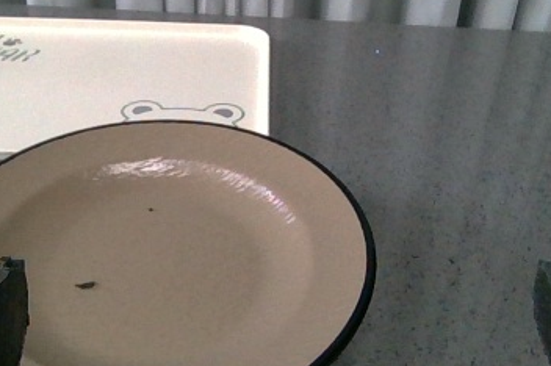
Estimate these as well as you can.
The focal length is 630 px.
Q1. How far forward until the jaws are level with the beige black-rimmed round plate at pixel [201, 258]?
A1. 18.8 cm from the fingertips.

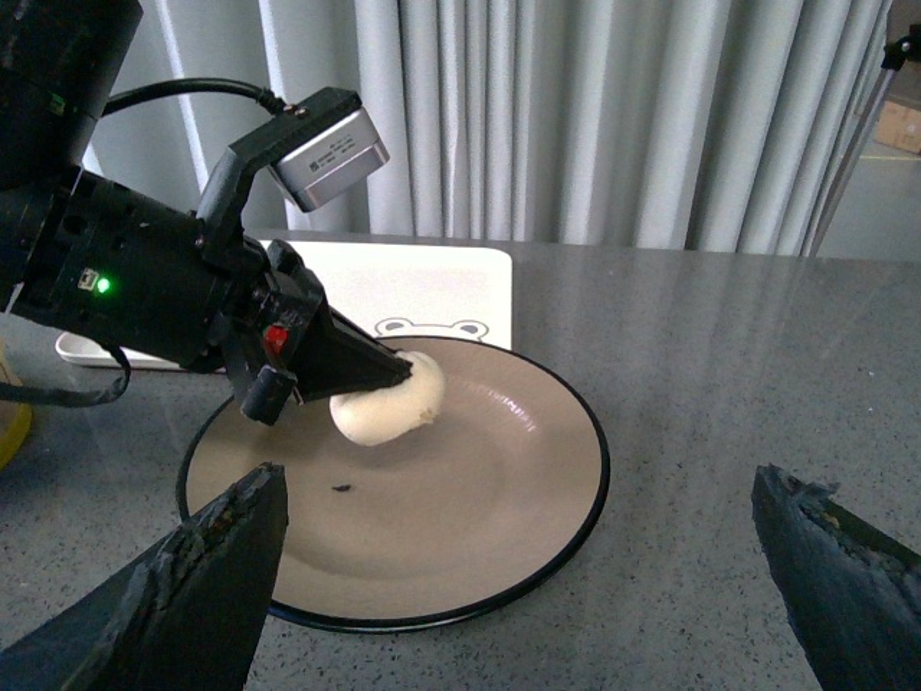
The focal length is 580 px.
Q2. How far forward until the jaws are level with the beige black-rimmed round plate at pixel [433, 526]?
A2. 14.0 cm from the fingertips.

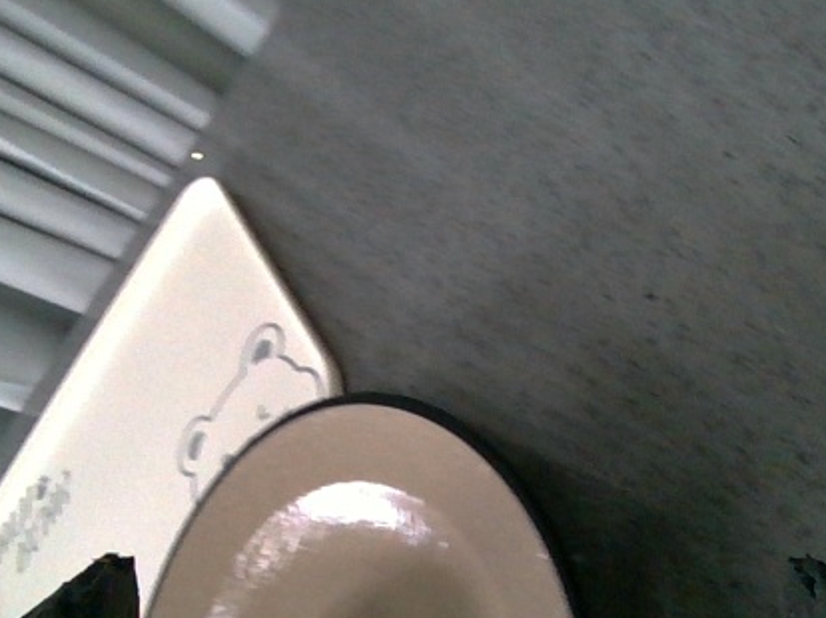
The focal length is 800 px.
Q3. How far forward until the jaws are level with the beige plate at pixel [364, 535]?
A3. 13.7 cm from the fingertips.

